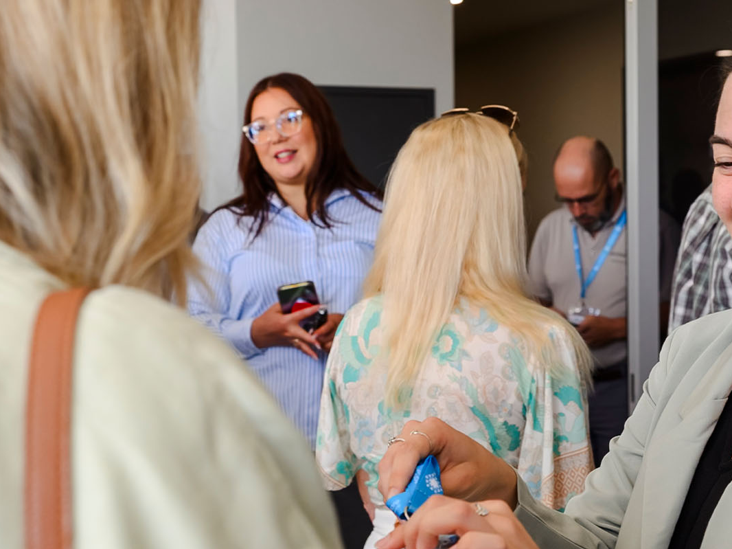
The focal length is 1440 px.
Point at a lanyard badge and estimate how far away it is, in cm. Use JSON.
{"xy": [595, 271], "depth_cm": 339.9}
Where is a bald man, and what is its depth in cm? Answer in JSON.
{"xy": [589, 273], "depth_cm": 342.3}
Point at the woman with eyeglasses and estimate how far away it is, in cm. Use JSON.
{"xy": [288, 242], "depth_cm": 283.8}
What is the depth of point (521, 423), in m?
2.223
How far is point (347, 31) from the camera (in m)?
3.887
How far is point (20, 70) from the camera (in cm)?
118.8
